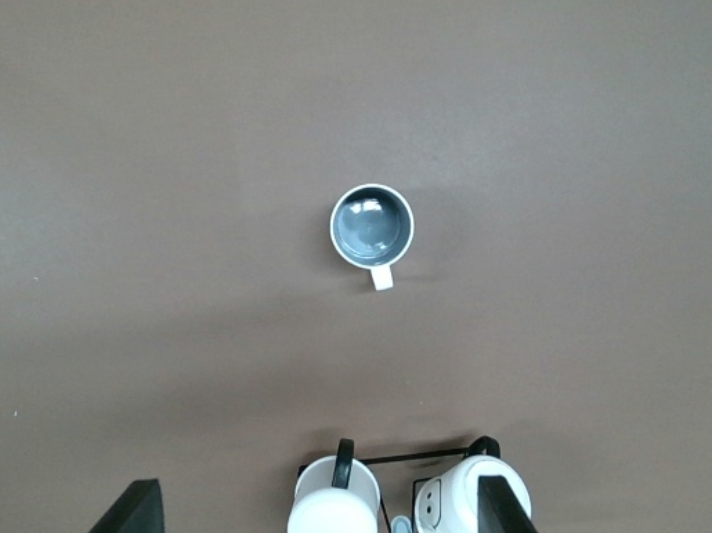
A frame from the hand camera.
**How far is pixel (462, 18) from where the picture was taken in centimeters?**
58.8

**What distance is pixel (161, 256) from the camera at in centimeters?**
61.8

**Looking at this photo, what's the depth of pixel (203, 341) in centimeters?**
62.7

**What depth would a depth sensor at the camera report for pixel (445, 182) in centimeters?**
60.7

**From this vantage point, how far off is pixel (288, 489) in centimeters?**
64.6

